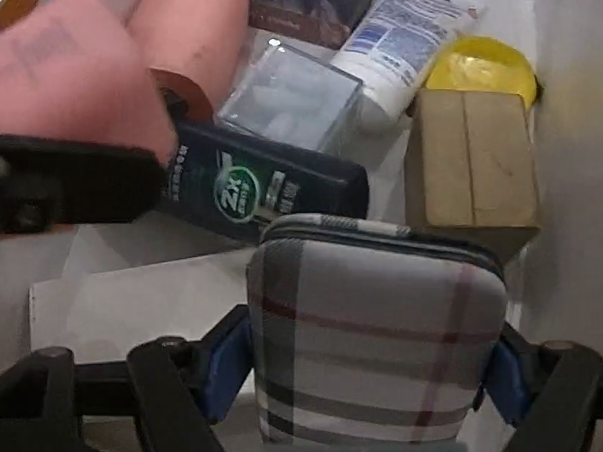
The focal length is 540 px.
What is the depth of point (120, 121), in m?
0.108
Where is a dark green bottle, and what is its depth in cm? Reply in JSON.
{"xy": [260, 188], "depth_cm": 19.1}
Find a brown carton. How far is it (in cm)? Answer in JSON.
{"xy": [473, 159], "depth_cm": 19.9}
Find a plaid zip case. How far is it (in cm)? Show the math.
Location: (375, 326)
Edges: (251, 328), (501, 335)
Apparent size = √((501 − 251)² + (335 − 328)²) = 250 px
Real size ≈ 5.4 cm
Distance = focal length × real size / apparent size = 540 × 5.4 / 250 = 11.7 cm
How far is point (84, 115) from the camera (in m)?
0.101
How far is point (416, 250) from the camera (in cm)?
10.6
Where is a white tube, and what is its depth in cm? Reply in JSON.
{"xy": [411, 29], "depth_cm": 27.2}
